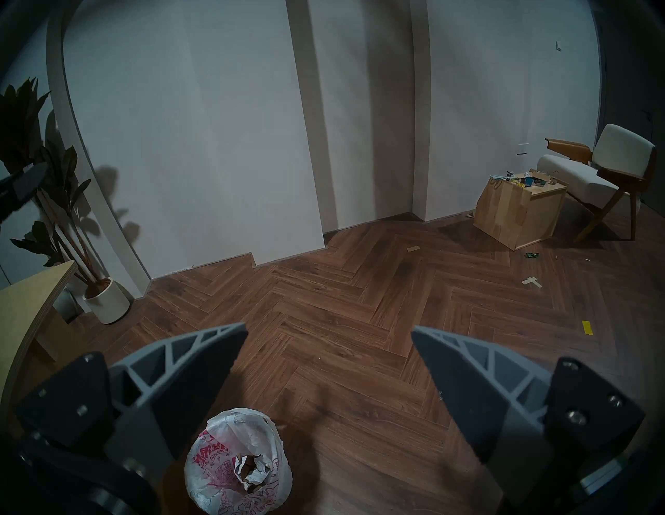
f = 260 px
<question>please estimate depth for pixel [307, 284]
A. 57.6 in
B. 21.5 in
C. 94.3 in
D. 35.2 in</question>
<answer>A</answer>
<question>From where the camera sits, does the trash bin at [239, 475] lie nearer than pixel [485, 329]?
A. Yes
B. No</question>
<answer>A</answer>
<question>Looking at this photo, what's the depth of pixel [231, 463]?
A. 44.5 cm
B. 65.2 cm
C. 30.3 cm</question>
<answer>B</answer>
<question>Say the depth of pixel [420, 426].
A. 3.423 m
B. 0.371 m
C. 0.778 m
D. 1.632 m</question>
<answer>C</answer>
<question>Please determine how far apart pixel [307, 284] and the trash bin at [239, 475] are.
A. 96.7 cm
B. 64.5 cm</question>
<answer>A</answer>
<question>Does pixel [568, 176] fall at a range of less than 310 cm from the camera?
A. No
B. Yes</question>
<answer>B</answer>
